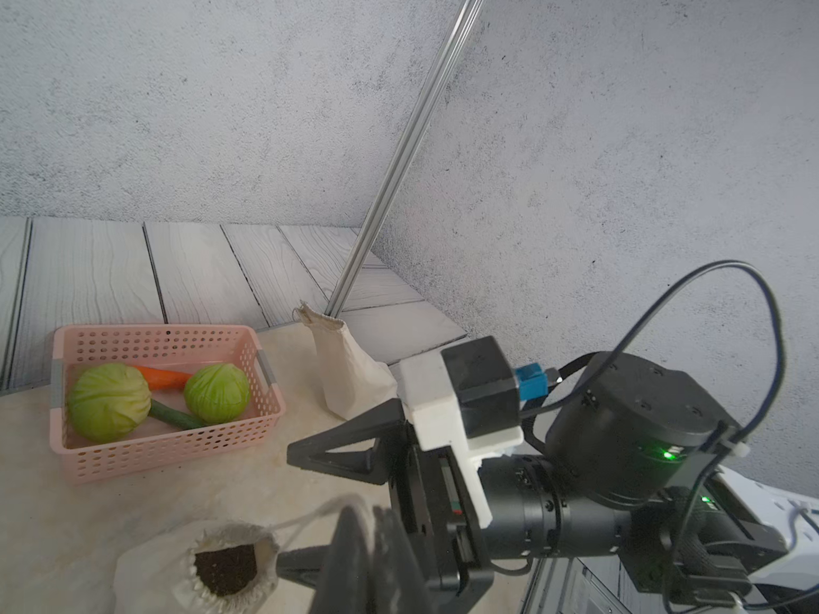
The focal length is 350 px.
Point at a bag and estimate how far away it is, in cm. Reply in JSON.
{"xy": [358, 381], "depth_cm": 56.5}
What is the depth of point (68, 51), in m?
0.373
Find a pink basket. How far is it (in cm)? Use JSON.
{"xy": [181, 348], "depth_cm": 62.1}
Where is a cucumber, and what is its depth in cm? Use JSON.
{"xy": [160, 412], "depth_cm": 53.2}
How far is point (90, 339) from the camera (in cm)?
52.7
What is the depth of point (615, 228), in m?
0.621
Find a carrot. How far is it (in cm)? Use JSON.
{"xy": [163, 379], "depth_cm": 58.0}
